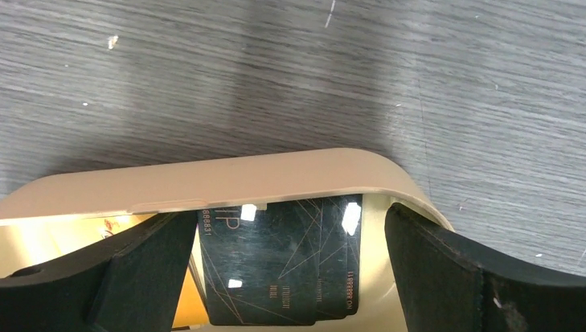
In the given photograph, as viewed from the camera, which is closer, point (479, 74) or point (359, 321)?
point (479, 74)

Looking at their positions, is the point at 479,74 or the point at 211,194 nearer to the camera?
the point at 211,194

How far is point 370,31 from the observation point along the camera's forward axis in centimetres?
12.9

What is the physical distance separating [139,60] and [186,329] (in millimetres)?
130

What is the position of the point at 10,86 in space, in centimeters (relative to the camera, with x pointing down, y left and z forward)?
(-3.1, 11.0, 13.5)

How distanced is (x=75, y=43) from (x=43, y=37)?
0.012 metres

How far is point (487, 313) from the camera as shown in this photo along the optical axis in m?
0.071

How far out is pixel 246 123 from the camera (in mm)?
142

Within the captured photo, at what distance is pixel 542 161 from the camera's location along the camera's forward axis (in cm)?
15.1

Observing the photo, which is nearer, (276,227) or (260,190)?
(260,190)

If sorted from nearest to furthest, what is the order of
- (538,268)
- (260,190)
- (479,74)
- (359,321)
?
(538,268) < (260,190) < (479,74) < (359,321)

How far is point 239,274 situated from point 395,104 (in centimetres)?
10.3

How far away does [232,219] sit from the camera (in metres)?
0.150

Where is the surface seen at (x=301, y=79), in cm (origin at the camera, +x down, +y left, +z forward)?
(-3.3, -0.3, 13.5)

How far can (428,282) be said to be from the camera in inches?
3.99

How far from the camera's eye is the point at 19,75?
133mm

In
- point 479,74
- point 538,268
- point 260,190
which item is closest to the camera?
point 538,268

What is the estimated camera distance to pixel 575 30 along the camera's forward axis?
0.424 ft

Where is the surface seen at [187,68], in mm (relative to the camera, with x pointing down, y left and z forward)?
(-37, 40, 133)

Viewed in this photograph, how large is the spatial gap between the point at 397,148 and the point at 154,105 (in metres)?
0.101

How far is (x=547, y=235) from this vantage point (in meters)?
0.167

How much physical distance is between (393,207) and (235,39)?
8.9 centimetres

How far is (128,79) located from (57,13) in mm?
32
